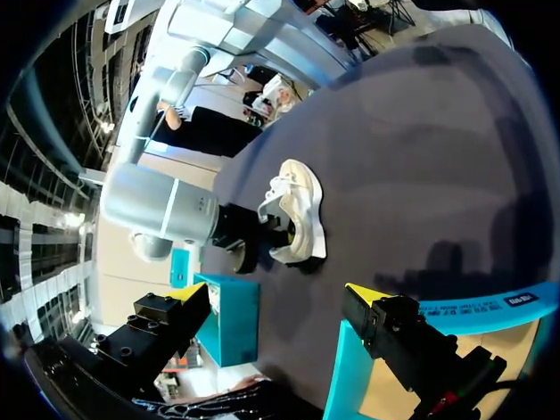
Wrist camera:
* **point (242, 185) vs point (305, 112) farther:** point (242, 185)
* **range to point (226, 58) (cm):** 59.3
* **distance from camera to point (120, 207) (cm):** 19.0
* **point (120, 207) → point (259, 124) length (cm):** 275.2
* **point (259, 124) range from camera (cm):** 262.2
